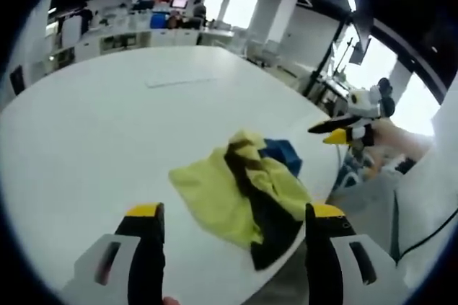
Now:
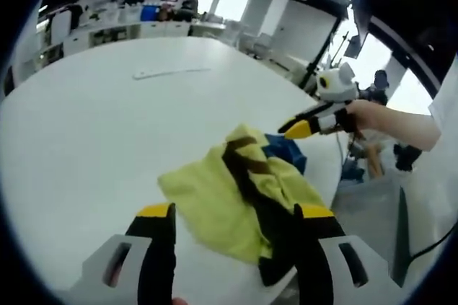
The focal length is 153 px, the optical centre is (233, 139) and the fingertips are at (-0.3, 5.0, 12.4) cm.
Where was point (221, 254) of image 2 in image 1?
[218, 238]
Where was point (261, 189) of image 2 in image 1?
[254, 183]
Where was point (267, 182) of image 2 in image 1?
[260, 177]
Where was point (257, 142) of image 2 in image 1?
[253, 145]
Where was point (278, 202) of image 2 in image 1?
[269, 195]
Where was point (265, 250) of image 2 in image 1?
[257, 236]
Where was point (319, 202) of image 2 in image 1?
[306, 196]
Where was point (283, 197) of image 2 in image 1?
[273, 191]
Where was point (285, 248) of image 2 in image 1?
[274, 235]
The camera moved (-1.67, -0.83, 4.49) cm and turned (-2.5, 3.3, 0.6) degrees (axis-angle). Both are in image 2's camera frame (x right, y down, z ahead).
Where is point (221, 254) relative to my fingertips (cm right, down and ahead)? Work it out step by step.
Same point in image 1: (218, 238)
Lens distortion: too large to triangulate
Depth ~ 15.2 cm
Right of the camera ~ -1.6 cm
Down from the camera ~ 14.5 cm
Offset = (right, down, depth) - fingertips = (-1.6, 14.5, 15.2) - (-0.3, 5.0, 12.4) = (-1.3, 9.5, 2.8) cm
Between the fingers? no
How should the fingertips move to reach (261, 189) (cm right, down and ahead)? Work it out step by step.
Same point in image 1: (254, 183)
Lens distortion: small
With the camera's turn undone = (254, 183) rotated by (2.5, -3.3, -0.6) degrees = (245, 175)
Disparity in x = 245 - 261 = -16 px
Pixels from centre = 245 - 233 = 12 px
Depth = (focal length * move right - pixels from centre * move ahead) / disparity = (153 * (-1.67) - 12 * 4.49) / (-16) = (-255.51 - 53.88) / (-16) = -309.39 / (-16) = 19.3 cm
Right of the camera ~ 3.7 cm
Down from the camera ~ 6.7 cm
Offset = (right, down, depth) - fingertips = (3.7, 6.7, 19.3) - (-0.3, 5.0, 12.4) = (4.0, 1.7, 6.9) cm
Between the fingers? no
